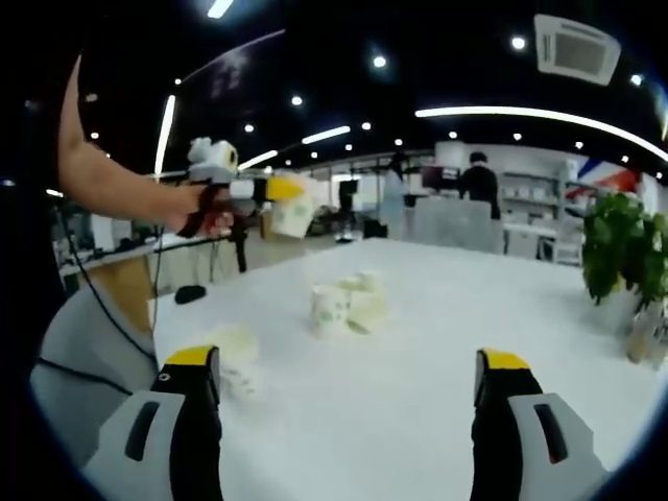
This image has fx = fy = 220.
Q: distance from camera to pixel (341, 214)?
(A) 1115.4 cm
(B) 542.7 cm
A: B
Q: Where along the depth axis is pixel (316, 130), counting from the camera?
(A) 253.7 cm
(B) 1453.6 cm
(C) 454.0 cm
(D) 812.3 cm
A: C
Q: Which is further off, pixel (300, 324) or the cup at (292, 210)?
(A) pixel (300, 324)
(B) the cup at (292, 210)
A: A
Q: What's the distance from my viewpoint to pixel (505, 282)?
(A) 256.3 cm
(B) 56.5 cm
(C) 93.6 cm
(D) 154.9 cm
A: B
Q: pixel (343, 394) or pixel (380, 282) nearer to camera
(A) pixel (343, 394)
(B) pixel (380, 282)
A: A
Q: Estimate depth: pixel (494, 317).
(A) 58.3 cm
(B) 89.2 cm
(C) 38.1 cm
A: C
